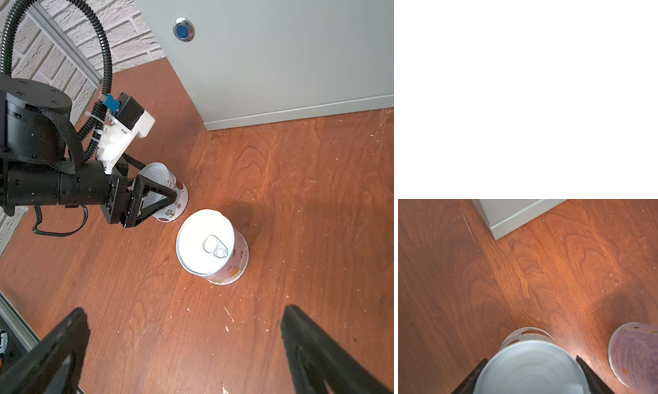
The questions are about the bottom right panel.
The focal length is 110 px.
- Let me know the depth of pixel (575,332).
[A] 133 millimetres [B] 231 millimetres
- [A] 133 millimetres
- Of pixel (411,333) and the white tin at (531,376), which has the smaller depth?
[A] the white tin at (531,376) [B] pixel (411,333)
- [A] the white tin at (531,376)
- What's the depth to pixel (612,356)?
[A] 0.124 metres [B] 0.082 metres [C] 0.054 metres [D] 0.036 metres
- [A] 0.124 metres
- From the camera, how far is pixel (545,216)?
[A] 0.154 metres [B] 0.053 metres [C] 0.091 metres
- [A] 0.154 metres
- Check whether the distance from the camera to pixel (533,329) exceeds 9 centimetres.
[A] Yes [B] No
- [A] Yes
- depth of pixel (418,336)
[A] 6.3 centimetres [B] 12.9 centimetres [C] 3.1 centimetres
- [B] 12.9 centimetres
